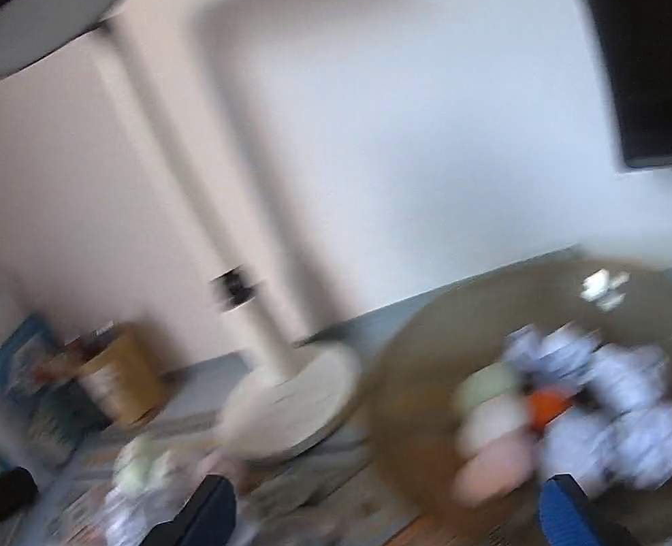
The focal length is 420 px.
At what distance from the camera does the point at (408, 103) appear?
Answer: 13.8 inches
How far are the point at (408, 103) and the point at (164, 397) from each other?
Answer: 18.5 inches
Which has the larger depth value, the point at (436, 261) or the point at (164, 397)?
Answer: the point at (164, 397)
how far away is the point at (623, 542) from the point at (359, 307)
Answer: 16.0 inches
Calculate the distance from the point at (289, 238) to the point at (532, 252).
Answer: 9.7 inches
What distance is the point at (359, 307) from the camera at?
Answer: 18.2 inches
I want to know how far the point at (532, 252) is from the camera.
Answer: 15.2 inches
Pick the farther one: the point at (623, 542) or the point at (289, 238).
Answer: the point at (289, 238)
